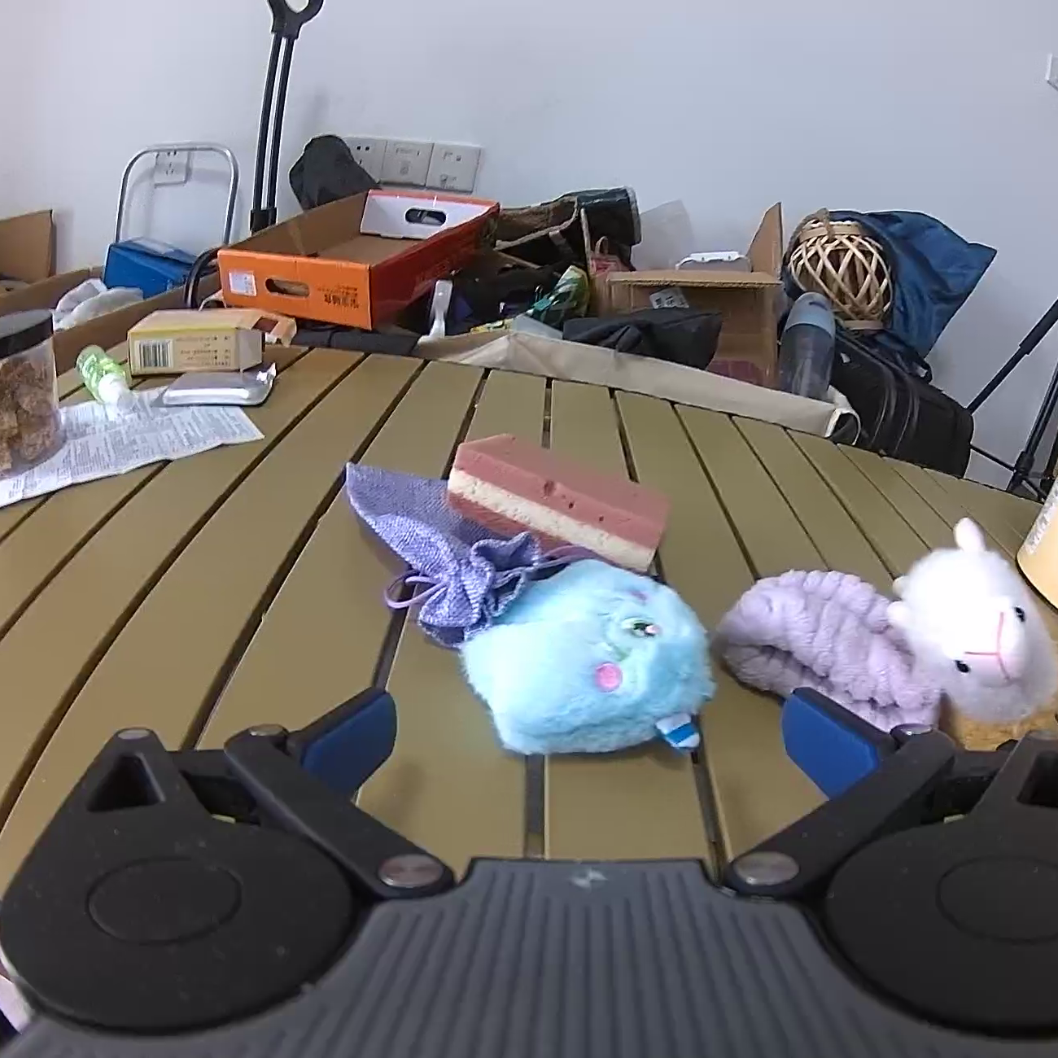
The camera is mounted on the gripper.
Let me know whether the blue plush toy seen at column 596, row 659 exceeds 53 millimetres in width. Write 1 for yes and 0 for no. 1
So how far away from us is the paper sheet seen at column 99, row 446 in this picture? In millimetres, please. around 302 millimetres
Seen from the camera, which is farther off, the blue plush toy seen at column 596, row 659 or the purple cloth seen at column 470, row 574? the purple cloth
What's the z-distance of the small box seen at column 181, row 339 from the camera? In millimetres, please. around 406 millimetres
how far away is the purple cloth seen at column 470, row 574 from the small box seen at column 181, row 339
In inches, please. around 15.6 inches
